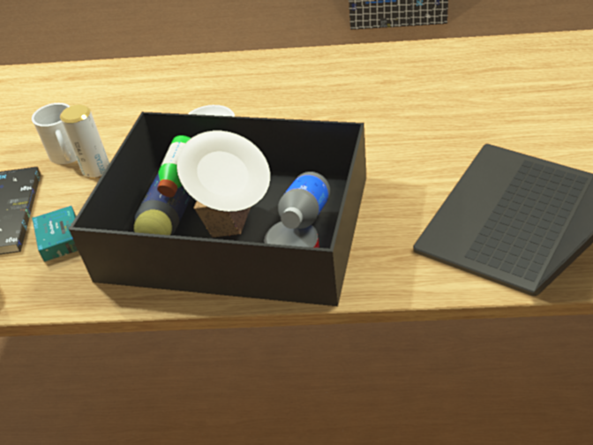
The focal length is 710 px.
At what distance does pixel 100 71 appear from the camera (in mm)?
1630

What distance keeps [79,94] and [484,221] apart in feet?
3.030

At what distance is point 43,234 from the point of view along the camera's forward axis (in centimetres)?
121.1

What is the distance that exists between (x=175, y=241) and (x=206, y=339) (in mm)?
936

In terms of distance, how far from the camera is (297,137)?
1241 millimetres

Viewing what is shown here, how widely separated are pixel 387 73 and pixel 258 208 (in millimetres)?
476

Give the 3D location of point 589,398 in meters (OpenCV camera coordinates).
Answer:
(0.701, 0.421, 1.681)

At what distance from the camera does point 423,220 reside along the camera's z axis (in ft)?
3.880

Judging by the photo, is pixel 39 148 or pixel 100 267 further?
pixel 39 148

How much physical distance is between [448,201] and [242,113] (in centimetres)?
49.0

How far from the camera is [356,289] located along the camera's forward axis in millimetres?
1090

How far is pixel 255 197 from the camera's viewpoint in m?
1.148

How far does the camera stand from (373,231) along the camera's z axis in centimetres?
117.5

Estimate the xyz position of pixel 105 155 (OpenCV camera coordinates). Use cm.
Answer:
(-35.4, -12.4, 134.2)

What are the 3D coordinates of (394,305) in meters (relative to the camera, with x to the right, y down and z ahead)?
(0.147, 0.124, 1.059)

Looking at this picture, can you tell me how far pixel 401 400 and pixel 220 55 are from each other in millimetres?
926

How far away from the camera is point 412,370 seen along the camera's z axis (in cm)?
179.2

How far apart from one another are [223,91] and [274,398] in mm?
765

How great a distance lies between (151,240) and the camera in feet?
3.456
